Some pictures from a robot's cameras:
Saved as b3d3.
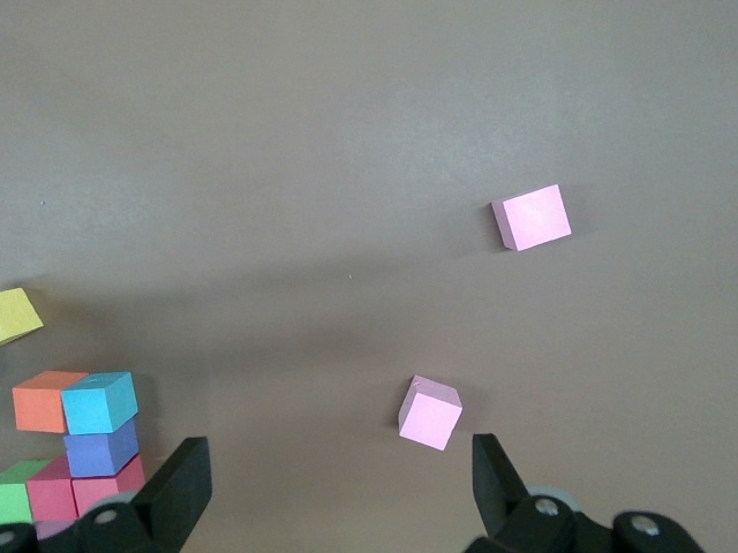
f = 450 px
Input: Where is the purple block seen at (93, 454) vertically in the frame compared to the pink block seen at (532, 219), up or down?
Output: down
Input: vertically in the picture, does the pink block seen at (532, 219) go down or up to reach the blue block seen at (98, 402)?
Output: down
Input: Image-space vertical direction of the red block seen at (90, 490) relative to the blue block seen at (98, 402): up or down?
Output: down
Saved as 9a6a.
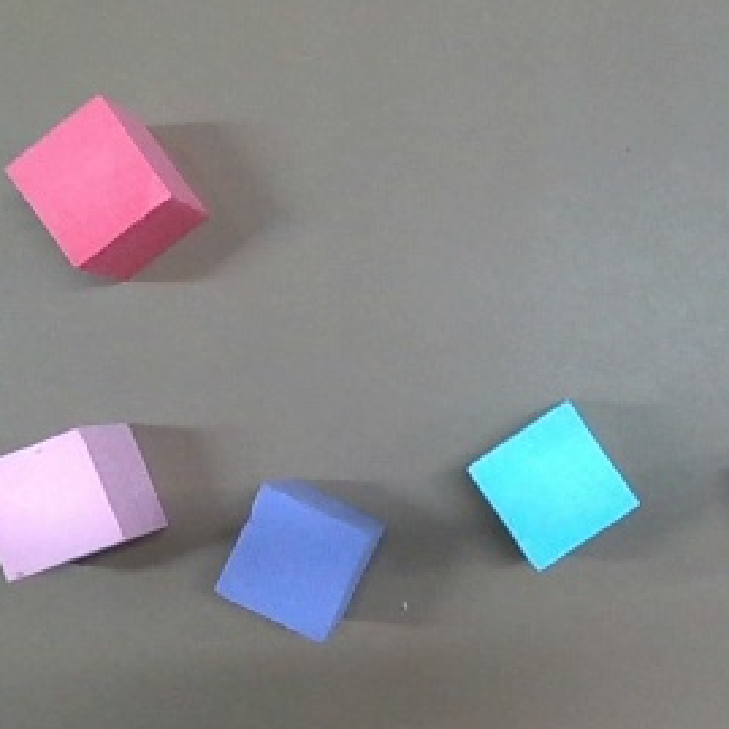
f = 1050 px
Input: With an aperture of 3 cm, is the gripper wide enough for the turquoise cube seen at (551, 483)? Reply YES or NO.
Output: NO.
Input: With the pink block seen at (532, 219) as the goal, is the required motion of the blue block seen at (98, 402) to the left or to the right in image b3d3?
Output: right
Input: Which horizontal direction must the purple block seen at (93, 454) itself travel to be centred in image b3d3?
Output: right
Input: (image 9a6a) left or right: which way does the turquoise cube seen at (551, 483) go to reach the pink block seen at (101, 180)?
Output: left
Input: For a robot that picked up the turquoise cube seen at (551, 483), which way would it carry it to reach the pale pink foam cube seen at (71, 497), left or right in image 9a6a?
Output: left
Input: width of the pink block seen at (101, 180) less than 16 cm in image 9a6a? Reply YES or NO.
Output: YES.
